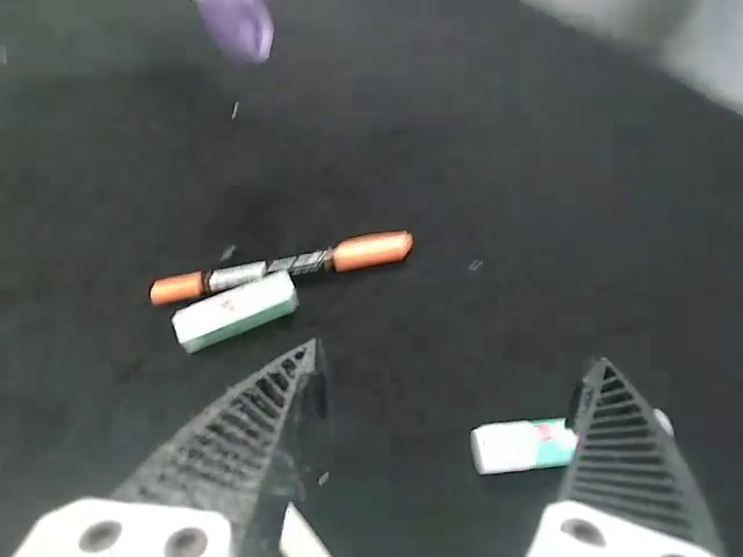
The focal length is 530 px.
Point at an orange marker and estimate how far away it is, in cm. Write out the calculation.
Pixel: (367, 250)
Opposite edges: (150, 293), (412, 242)
Size in pixels = √((412 - 150)² + (293 - 242)²) = 267 px
Real size ≈ 14.5 cm
Distance = focal length × real size / size in pixels = 530 × 14.5 / 267 = 28.8 cm
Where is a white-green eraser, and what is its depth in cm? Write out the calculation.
Pixel: (233, 312)
Opposite edges: (177, 334), (294, 287)
Size in pixels = √((294 - 177)² + (334 - 287)²) = 126 px
Real size ≈ 6.3 cm
Distance = focal length × real size / size in pixels = 530 × 6.3 / 126 = 26.5 cm
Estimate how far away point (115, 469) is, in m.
0.248
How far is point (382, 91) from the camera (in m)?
0.355
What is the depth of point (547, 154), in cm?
33.0
